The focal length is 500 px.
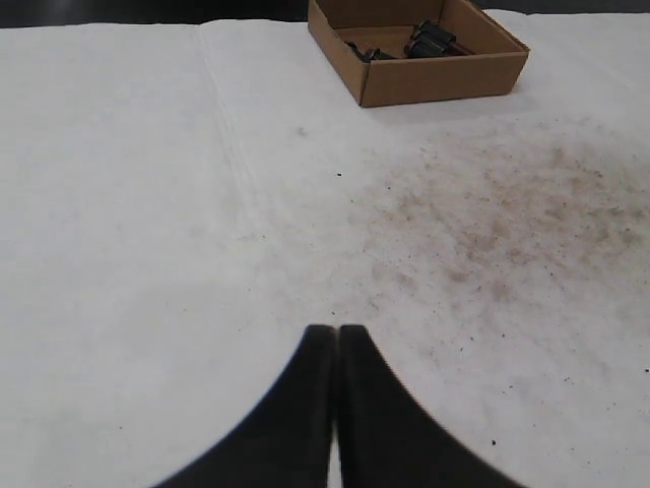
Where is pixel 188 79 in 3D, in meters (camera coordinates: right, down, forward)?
(-0.113, -0.117, 0.413)

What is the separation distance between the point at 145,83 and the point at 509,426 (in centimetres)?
34.8

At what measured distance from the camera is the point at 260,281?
10.74 inches

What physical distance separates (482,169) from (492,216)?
5.1 centimetres

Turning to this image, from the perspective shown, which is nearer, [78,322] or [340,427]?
[340,427]

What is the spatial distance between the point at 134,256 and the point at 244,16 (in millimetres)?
334

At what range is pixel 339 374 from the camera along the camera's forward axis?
10.1cm

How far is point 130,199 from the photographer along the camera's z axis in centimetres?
30.5

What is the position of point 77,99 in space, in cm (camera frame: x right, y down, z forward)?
(-18.3, -9.1, 37.3)

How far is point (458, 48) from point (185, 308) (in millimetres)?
381

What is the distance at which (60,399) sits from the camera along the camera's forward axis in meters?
0.215

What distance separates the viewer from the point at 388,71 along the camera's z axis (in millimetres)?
399

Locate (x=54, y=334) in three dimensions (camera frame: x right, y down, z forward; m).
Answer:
(-0.126, 0.052, 0.235)

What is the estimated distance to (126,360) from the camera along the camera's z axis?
0.757ft

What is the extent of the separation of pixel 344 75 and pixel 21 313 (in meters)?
0.304

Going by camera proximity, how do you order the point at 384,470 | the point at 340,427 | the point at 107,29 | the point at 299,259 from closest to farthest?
the point at 384,470 < the point at 340,427 < the point at 299,259 < the point at 107,29

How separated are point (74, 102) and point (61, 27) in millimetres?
127

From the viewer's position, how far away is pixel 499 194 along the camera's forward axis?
0.355 metres

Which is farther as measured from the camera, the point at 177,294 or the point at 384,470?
the point at 177,294

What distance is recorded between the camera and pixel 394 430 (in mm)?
74

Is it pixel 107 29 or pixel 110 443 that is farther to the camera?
pixel 107 29

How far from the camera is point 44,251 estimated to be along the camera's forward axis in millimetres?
269

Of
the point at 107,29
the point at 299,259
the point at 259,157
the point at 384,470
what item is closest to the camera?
the point at 384,470
